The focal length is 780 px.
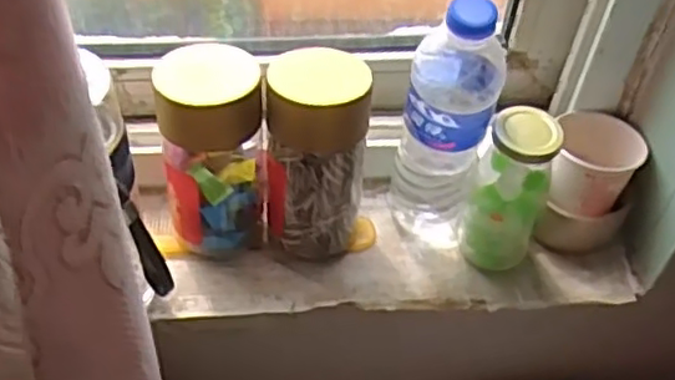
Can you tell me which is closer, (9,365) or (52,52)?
(52,52)

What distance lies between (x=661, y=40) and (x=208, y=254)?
0.376 m

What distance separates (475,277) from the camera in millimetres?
611

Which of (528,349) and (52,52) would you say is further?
(528,349)

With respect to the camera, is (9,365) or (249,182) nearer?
(9,365)

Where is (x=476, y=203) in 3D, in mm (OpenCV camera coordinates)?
(104, 10, 577)

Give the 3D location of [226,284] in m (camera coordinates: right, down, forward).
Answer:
(-0.085, 0.072, 0.592)

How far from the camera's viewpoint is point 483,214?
22.71 inches

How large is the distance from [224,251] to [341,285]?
0.312 feet

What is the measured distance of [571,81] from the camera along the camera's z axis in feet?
2.084

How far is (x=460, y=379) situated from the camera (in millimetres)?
681

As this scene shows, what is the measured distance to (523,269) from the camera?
61.8cm

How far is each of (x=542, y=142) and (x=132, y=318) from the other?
29.2cm

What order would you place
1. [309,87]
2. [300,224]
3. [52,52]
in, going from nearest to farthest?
[52,52], [309,87], [300,224]

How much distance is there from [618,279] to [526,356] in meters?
0.111

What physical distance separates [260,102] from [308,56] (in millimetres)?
47

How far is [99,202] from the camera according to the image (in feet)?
1.138

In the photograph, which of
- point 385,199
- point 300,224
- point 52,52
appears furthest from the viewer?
point 385,199

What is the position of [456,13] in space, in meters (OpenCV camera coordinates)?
(0.073, -0.108, 0.475)

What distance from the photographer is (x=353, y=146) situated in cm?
55.8

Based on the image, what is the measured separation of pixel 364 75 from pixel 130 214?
18.2 centimetres

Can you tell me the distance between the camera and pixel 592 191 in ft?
1.952

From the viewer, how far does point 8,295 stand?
313 millimetres
